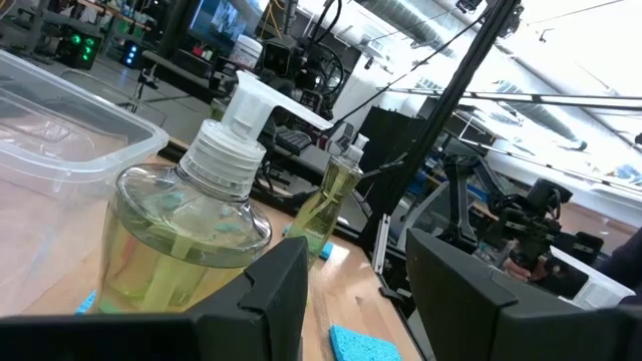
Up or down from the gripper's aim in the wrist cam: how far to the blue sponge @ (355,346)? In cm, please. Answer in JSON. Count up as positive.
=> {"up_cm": -27.6}
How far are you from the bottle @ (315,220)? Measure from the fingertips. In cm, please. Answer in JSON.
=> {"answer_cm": 44.1}
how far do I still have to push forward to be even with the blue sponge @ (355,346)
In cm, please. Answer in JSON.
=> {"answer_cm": 21.6}
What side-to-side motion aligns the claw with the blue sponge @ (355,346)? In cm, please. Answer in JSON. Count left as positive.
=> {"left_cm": -2.9}
